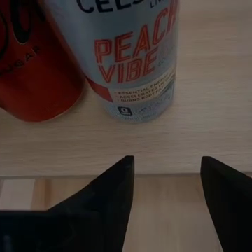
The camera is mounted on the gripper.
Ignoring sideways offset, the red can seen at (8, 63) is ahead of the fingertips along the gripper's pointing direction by 21 mm.
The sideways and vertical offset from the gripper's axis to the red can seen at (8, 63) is 81 mm to the left and 47 mm up.
